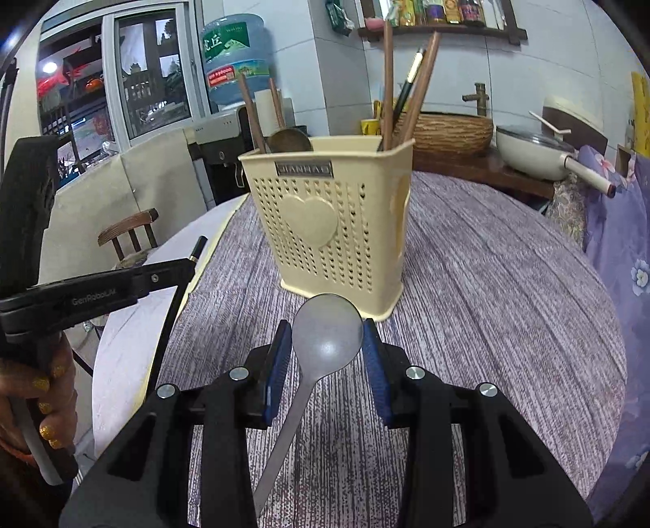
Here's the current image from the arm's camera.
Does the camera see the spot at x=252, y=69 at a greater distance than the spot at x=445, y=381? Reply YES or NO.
YES.
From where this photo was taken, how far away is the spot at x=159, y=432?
5 cm.
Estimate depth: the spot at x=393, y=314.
23 cm.
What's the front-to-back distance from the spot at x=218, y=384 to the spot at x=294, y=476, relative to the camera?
5 cm.
